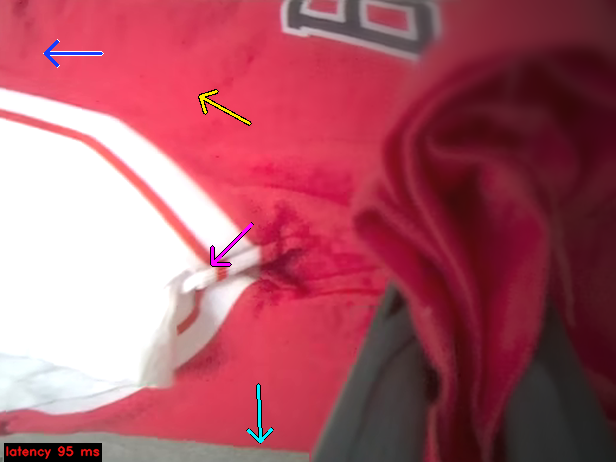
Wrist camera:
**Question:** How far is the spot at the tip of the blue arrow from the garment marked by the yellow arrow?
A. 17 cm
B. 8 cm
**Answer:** B

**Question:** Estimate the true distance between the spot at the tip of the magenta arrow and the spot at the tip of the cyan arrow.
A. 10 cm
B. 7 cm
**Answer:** B

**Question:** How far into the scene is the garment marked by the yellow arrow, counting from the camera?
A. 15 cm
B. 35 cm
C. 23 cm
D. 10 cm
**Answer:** C

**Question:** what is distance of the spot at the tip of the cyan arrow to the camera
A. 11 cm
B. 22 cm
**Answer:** B

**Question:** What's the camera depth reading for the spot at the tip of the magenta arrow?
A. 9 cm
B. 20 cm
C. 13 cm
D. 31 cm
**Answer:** B

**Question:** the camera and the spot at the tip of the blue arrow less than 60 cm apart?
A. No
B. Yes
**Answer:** B

